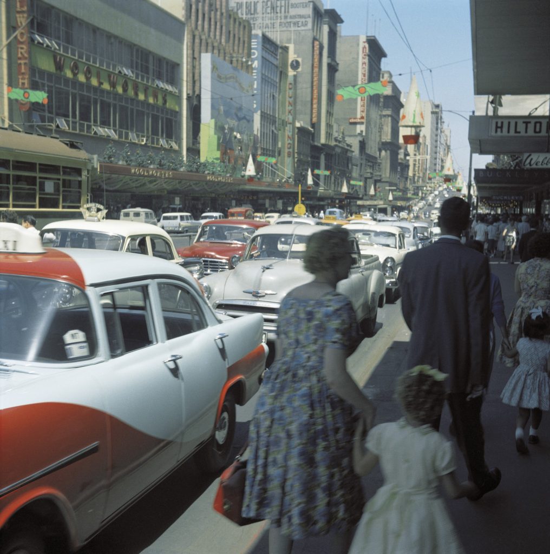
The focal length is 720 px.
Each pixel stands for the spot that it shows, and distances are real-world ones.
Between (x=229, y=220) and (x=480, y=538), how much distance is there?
13.1 meters

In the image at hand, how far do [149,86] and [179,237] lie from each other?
2154 cm

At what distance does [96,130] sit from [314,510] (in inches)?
1901

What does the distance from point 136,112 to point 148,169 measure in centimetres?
980

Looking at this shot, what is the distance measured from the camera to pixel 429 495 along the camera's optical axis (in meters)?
2.97

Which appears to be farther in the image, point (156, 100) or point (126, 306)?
point (156, 100)

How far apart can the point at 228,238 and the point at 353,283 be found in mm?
6474

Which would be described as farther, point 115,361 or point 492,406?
point 492,406

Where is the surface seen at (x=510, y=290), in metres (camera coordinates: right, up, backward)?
(5.82, -0.33, -17.88)

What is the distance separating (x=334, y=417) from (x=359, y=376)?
5.54 metres

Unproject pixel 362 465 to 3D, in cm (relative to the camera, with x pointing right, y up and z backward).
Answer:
(38, -82, -313)

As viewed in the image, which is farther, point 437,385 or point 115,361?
point 115,361

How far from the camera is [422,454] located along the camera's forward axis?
9.78ft

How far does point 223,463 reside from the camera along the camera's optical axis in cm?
545

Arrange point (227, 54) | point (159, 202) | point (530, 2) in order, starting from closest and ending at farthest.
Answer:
point (530, 2), point (159, 202), point (227, 54)

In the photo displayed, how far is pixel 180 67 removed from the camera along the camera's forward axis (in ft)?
202

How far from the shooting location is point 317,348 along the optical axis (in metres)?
3.16

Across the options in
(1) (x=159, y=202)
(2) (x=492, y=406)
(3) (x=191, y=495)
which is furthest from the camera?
(1) (x=159, y=202)

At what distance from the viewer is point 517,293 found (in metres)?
6.45

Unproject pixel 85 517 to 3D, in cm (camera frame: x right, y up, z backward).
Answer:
(-90, -114, -344)

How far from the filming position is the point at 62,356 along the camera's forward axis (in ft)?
12.1

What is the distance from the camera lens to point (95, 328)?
3838 mm

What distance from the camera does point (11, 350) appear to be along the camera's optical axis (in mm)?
3689
